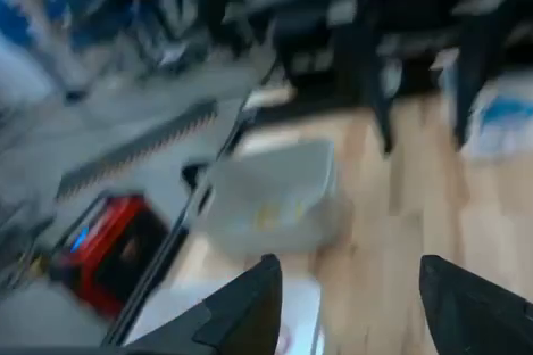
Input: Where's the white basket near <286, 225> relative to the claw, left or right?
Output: Left.
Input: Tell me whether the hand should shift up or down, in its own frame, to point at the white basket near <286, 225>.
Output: Down.
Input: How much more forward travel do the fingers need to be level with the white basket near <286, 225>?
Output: Approximately 32.5 centimetres.
